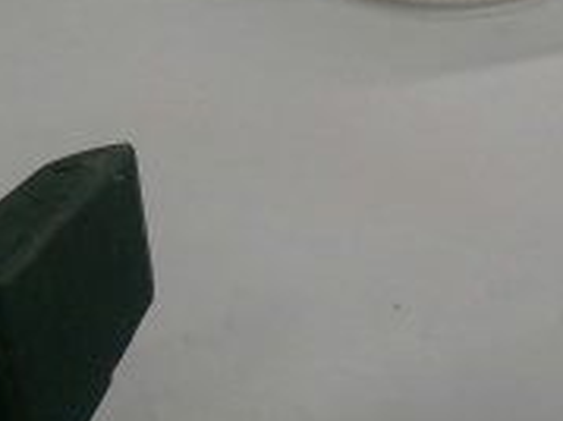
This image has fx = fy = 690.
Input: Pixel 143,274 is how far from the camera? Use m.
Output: Pixel 143,274 has a depth from the camera of 0.103 m.
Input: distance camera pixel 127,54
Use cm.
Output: Looking through the camera, pixel 127,54 is about 25.7 cm away.
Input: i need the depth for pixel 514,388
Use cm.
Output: Pixel 514,388 sits 15.1 cm from the camera.
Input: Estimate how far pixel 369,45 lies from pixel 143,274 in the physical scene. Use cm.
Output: The segment joining pixel 143,274 and pixel 369,45 has a length of 19.1 cm.
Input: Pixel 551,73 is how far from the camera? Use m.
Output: Pixel 551,73 appears at a camera distance of 0.259 m.
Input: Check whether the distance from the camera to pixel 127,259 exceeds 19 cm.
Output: No
